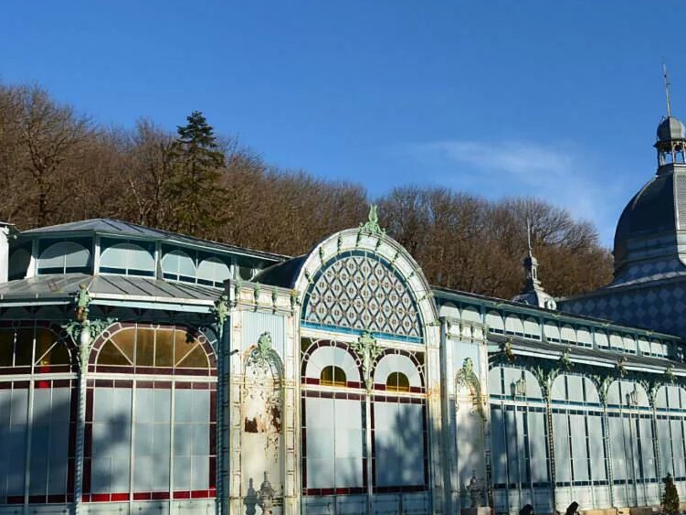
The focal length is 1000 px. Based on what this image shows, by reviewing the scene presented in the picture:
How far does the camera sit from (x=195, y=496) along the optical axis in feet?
81.0

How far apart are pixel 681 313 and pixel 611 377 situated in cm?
1139

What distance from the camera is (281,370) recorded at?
26120 millimetres

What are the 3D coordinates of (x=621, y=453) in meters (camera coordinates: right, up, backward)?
(10.36, -7.30, -36.54)

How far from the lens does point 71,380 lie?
24.1 m

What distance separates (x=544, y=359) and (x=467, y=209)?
150 ft

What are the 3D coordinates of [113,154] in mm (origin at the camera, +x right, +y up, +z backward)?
(-13942, 6353, -63510)

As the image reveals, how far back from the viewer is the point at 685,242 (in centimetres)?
4866

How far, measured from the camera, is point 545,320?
39036 millimetres

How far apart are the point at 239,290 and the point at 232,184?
38.5 meters

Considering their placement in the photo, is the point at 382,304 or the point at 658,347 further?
the point at 658,347

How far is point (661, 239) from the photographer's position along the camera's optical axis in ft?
162

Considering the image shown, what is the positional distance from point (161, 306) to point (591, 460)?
59.4ft

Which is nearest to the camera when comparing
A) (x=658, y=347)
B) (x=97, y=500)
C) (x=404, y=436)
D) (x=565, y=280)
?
(x=97, y=500)

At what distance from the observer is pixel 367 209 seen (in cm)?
7663

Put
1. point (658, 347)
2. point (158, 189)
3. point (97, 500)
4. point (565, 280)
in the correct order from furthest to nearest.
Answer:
point (565, 280), point (158, 189), point (658, 347), point (97, 500)

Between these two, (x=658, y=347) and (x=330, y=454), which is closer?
(x=330, y=454)

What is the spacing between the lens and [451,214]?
253ft

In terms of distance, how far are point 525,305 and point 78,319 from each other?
63.9ft

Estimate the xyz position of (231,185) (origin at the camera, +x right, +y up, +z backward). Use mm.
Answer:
(-6814, 4479, -63265)

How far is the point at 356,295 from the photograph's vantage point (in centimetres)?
2849

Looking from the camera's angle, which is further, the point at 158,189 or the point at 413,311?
the point at 158,189

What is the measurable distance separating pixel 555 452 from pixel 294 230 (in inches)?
1240
